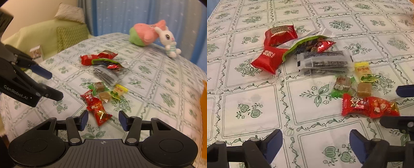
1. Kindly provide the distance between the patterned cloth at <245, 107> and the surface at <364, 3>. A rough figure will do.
434 millimeters
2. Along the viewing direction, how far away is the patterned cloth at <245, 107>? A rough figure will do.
219 millimeters
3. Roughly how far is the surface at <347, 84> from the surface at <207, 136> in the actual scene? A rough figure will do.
212 millimeters
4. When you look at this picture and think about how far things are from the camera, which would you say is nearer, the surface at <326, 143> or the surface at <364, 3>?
The surface at <326, 143>
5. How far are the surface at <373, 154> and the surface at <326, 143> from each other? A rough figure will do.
115 millimeters
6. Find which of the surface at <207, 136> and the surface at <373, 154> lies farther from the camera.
The surface at <207, 136>
